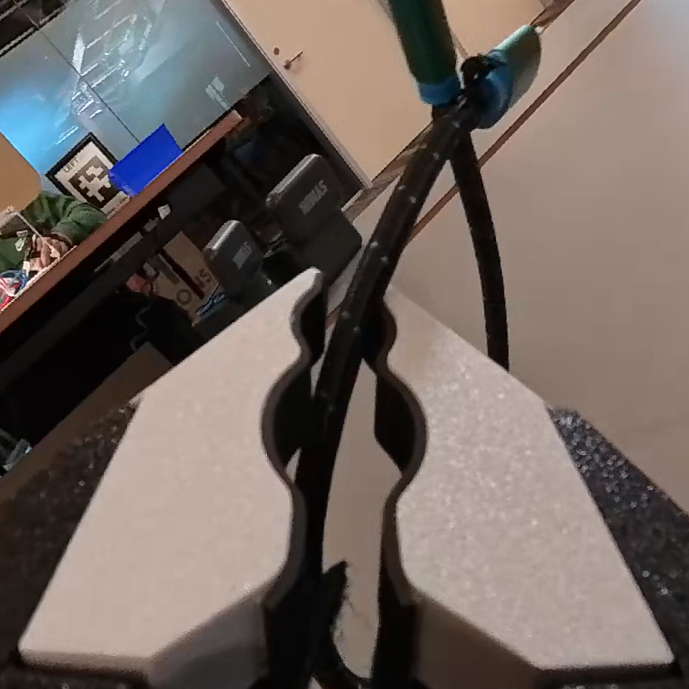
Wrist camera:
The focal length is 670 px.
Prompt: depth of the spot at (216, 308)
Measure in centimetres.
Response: 53.4 cm

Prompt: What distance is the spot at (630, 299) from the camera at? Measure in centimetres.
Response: 26.7 cm

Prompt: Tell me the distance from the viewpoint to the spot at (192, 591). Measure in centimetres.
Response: 7.0 cm

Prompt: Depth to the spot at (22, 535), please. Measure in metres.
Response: 0.075 m

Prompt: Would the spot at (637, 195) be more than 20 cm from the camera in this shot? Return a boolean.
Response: true

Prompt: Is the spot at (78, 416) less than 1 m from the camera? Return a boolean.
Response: true

